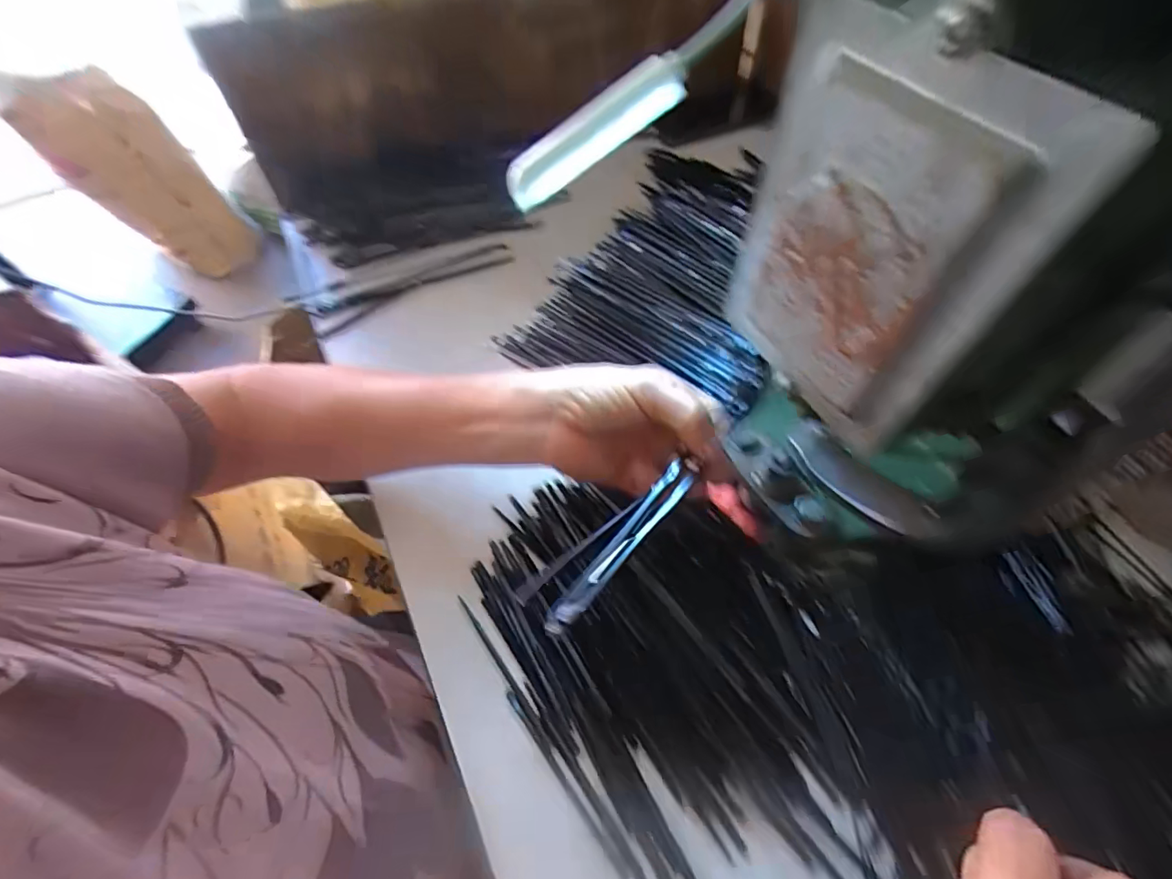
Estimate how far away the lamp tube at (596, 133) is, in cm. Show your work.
Opposite edges: (509, 194), (681, 67)
True span ≈ 9.5 cm
Span in the image = √((681 - 509)² + (194 - 67)²) = 214 px
Focal length ≈ 510 px
Distance = focal length × true span / span in the image = 510 × 9.5 / 214 = 22.6 cm
